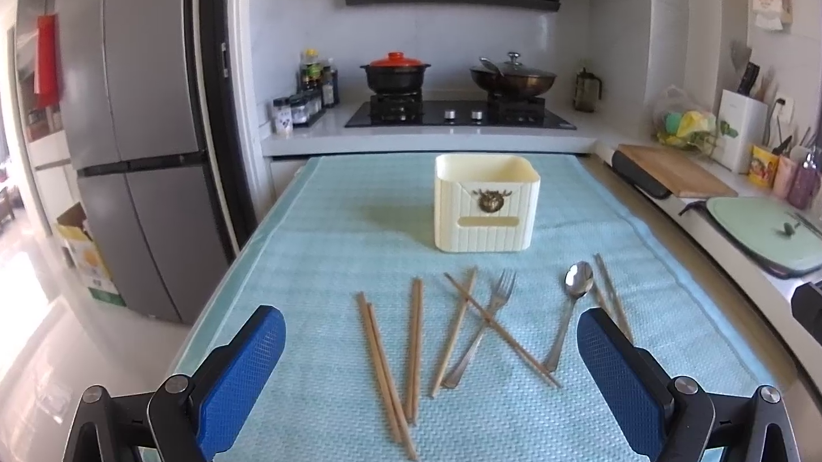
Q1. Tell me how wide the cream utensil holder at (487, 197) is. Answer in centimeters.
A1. Approximately 15.6cm.

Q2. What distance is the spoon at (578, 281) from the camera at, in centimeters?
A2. I'd estimate 46.2cm.

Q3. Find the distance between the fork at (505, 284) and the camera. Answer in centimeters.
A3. Estimated at 47.4cm.

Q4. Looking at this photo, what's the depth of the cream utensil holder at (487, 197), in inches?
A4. Depth: 20.0in.

